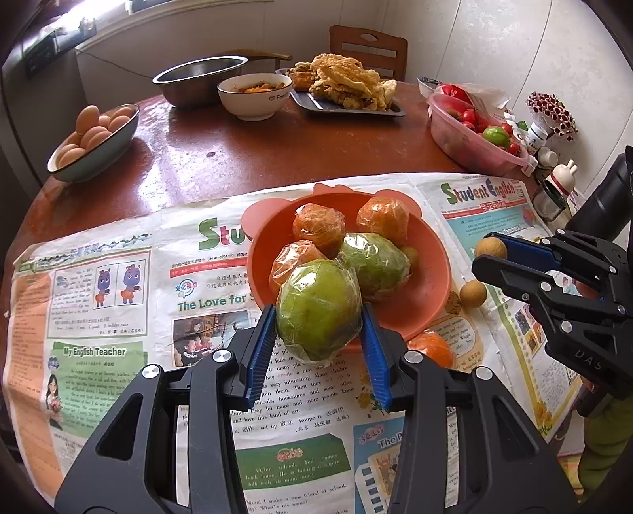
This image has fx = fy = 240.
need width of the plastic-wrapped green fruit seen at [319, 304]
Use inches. about 1.5 inches
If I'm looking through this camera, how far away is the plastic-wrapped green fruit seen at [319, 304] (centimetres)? about 10.1 centimetres
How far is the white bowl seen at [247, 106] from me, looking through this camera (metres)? about 0.286 metres
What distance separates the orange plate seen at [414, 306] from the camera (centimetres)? about 17.9 centimetres
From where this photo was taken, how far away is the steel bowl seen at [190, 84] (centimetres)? about 28.9 centimetres
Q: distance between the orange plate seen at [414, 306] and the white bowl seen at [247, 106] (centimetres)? about 31.9 centimetres
